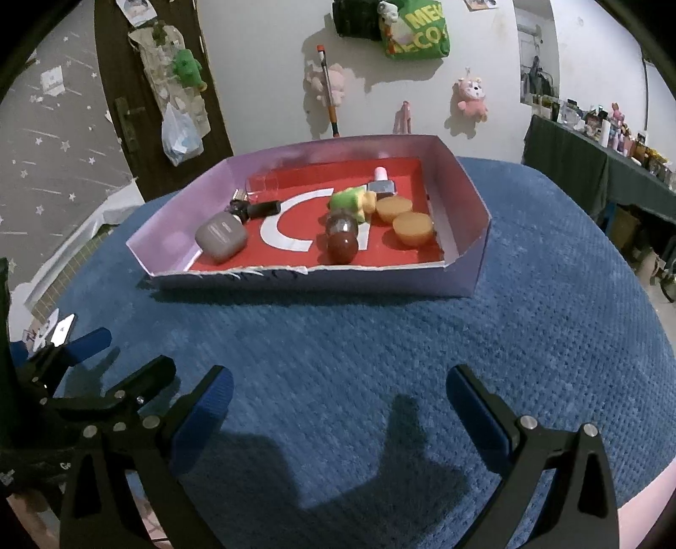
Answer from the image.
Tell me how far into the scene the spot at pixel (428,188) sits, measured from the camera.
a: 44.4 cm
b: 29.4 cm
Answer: b: 29.4 cm
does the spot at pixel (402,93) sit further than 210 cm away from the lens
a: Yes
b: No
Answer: b: No
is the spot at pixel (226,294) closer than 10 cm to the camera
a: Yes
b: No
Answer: b: No
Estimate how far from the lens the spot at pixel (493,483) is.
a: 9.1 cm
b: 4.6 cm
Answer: a: 9.1 cm
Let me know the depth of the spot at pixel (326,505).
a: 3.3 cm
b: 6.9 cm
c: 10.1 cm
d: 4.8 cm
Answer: c: 10.1 cm
